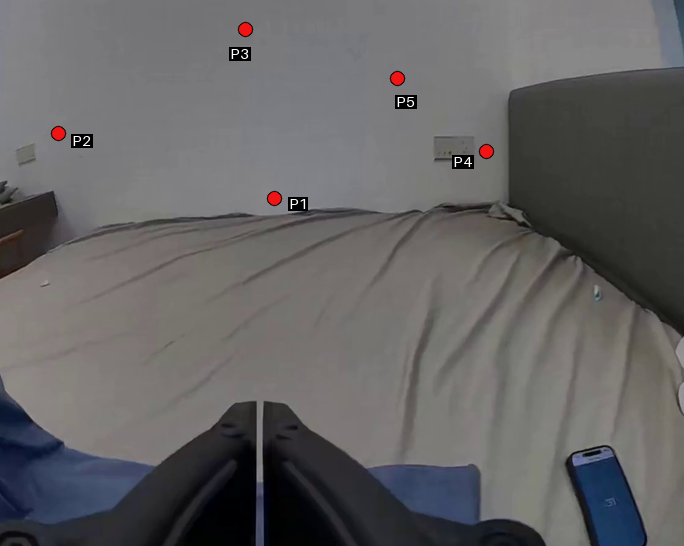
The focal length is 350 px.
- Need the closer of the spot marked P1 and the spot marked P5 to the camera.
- The spot marked P5
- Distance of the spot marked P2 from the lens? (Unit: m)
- Around 1.26 m
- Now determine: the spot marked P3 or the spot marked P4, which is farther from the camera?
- The spot marked P4
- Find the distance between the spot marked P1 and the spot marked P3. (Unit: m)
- Around 0.74 m
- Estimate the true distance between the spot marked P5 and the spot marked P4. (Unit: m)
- Around 0.47 m
